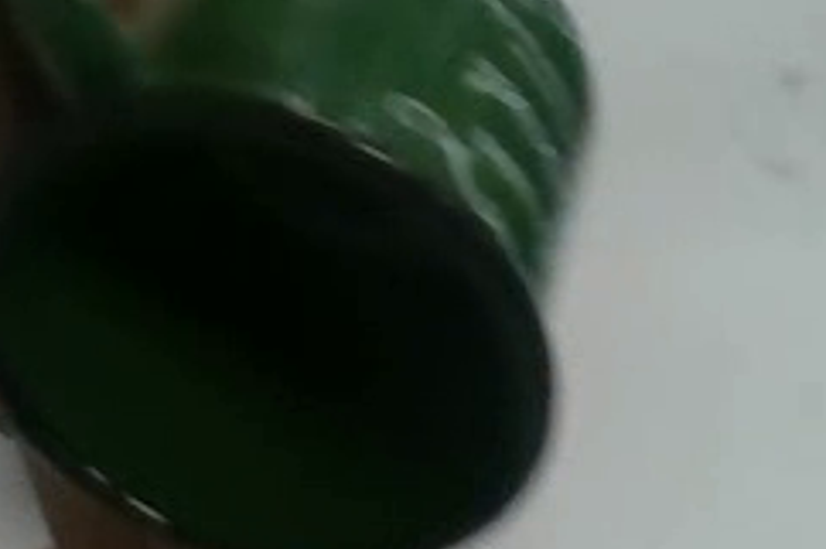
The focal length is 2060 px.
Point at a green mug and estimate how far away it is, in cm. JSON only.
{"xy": [247, 291], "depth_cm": 35.0}
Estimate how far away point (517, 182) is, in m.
0.300
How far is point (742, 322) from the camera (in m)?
0.610
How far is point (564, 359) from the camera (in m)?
0.604
